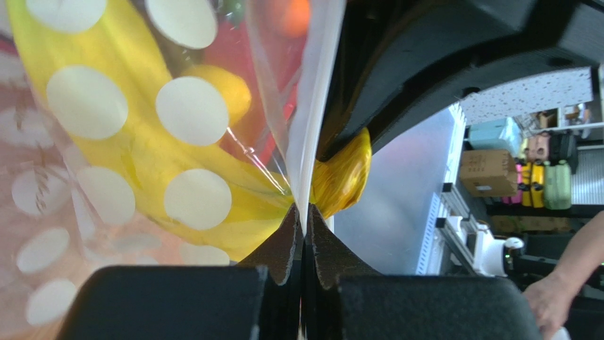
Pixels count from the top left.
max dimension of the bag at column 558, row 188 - 52 cm
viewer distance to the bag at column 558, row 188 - 342 cm
